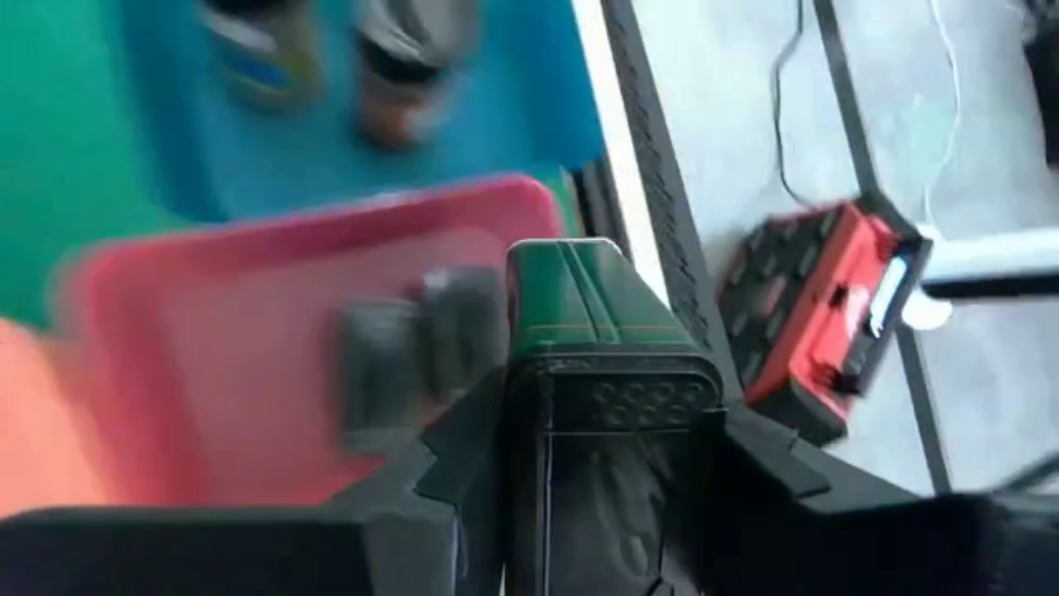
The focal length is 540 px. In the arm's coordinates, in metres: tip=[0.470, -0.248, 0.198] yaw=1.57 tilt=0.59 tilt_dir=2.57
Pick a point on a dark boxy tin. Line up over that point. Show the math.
Dark boxy tin: pixel (604, 358)
Where the gripper would land: (431, 380)
Error right in the image ≈ -0.013 m (measured in the arm's xy plane; from this camera angle, the point appears right of the landing spot)
Error up in the image ≈ 0.006 m
Image right, in the arm's axes = (cos(yaw), sin(yaw)) = (cos(1.57), sin(1.57)) = (0.001, 1.000)
Image up, in the arm's axes = (-sin(yaw), cos(yaw)) = (-1.000, 0.001)
Move = error right × image right + error up × image up = -0.013 × (0.001, 1.000) + 0.006 × (-1.000, 0.001) = (-0.006, -0.013) m
New position = tip + move = (0.470, -0.248) + (-0.006, -0.013) = (0.464, -0.261) m
Length of the move = √((-0.006)² + (-0.013)²) = 0.014 m
Lined up already (within 0.02 m)? 0.014 < 0.02, so yes
